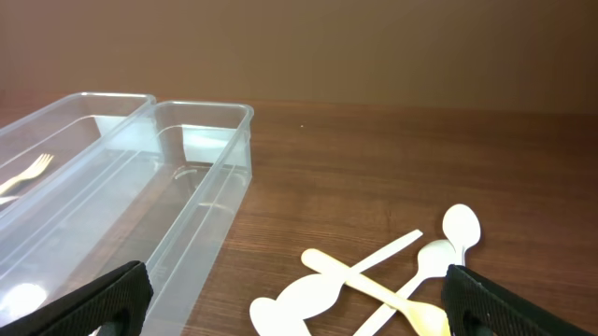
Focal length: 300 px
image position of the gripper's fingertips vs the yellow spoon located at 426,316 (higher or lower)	Higher
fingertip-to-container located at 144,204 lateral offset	Left by 7.5 inches
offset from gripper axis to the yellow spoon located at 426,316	Right by 4.2 inches and down by 5.6 inches
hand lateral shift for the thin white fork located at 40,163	Left by 13.0 inches
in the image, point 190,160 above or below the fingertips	Above
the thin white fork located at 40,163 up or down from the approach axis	Down
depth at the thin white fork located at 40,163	15.2 inches
